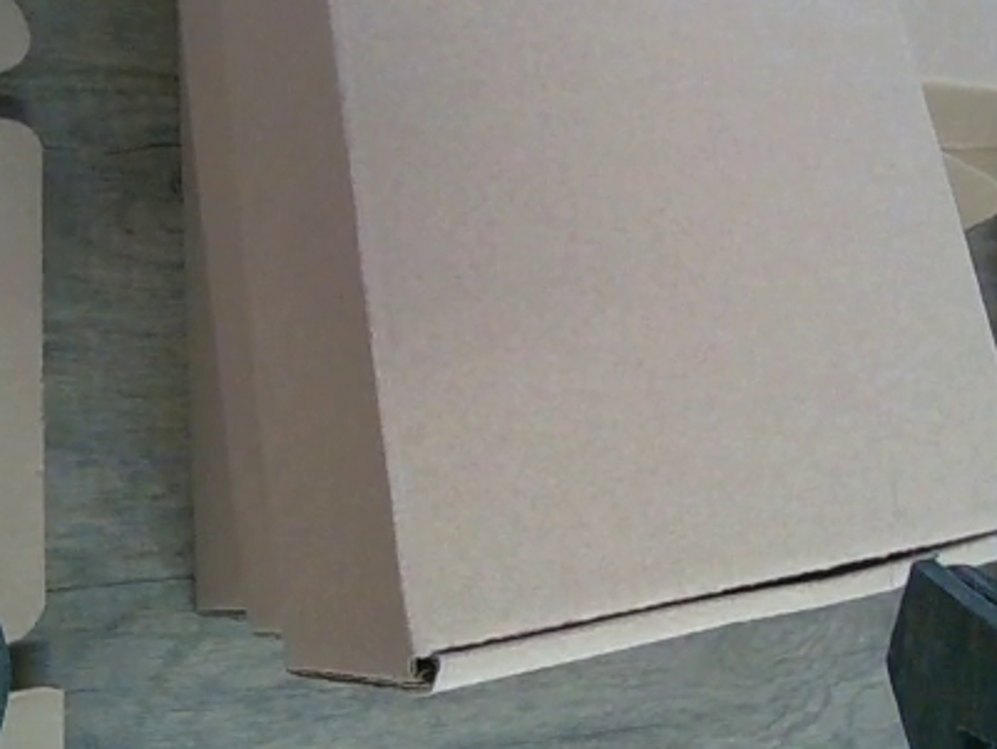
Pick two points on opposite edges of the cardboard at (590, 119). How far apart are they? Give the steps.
Physical size ≈ 20.2 cm
Edges: (201, 206), (905, 50)
Size in the image = √((905 - 201)² + (206 - 50)²) = 721 px
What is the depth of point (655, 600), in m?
0.176
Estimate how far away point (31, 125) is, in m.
0.332
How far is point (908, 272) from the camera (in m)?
0.243
